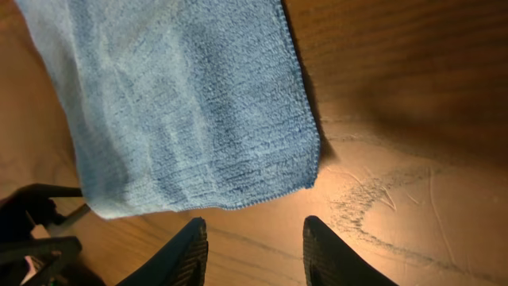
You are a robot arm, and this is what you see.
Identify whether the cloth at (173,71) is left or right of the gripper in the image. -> Left
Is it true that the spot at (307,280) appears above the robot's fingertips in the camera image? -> No
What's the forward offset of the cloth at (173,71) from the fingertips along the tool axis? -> 0.114 m
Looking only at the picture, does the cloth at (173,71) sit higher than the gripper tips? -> Yes
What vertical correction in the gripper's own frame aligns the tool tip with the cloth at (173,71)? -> Up: 0.041 m
